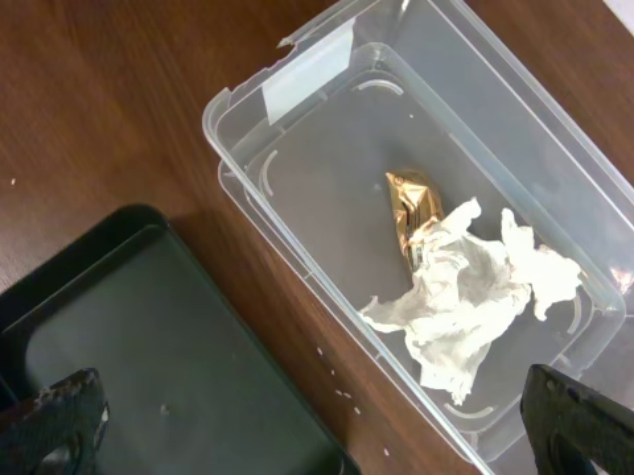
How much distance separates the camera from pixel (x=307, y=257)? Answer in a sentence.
From where the picture was taken, pixel (x=307, y=257) is about 0.252 m away.
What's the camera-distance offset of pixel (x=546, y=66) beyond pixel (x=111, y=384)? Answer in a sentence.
Subtracting the depth of pixel (x=111, y=384) from that of pixel (x=546, y=66) gives 0.064 m.
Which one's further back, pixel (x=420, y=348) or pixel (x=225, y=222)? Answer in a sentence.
Between pixel (x=420, y=348) and pixel (x=225, y=222), the object deeper in the scene is pixel (x=225, y=222).
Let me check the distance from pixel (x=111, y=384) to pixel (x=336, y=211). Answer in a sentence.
The distance separating pixel (x=111, y=384) and pixel (x=336, y=211) is roughly 0.223 m.
